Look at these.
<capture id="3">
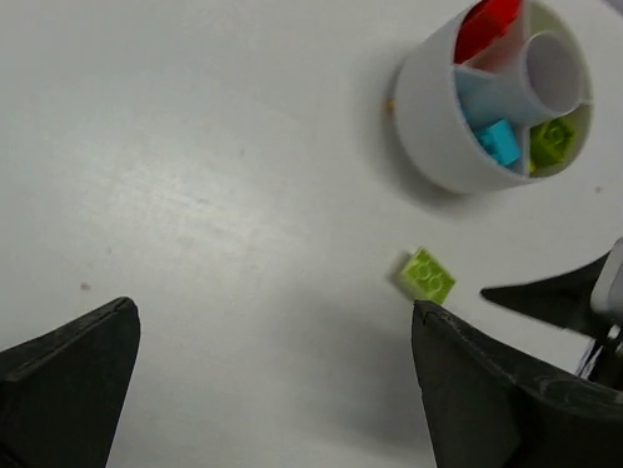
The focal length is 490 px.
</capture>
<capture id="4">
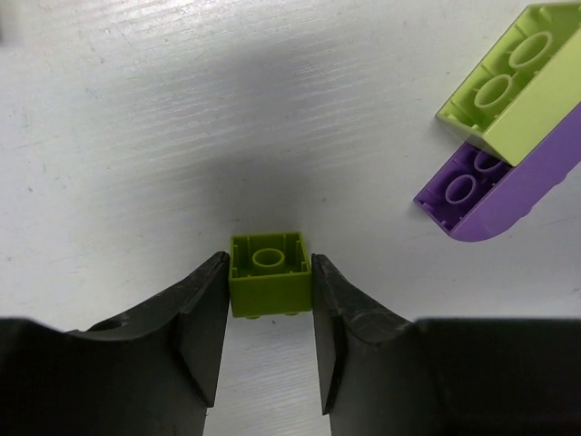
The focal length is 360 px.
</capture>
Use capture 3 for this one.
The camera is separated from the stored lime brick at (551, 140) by 0.415 meters.
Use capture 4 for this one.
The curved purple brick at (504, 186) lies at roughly 0.125 meters from the camera.
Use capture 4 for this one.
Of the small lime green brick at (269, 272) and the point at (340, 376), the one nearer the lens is the point at (340, 376).
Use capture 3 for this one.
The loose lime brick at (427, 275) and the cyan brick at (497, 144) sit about 0.120 meters from each other.
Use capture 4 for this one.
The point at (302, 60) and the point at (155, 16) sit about 0.051 meters from each other.
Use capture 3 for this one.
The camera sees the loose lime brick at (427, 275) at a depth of 0.423 meters.
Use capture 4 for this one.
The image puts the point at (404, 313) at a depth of 0.191 meters.
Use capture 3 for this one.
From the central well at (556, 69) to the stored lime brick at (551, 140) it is 0.057 meters.
